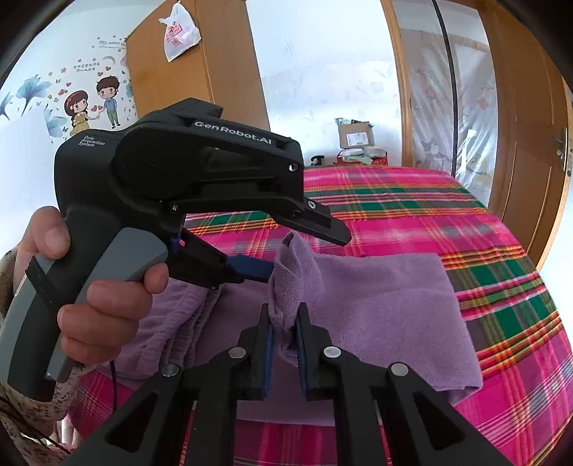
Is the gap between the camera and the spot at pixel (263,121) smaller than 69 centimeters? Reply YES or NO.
NO
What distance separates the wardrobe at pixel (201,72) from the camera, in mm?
Roughly 835 millimeters from the viewpoint.
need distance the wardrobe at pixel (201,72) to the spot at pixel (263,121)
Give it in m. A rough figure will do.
Estimated: 0.62 meters.
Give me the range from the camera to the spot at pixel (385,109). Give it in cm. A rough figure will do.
It's 106 centimeters away.
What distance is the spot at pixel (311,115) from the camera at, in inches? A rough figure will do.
It's roughly 51 inches from the lens.
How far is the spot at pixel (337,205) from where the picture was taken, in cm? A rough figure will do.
Around 39 centimeters.
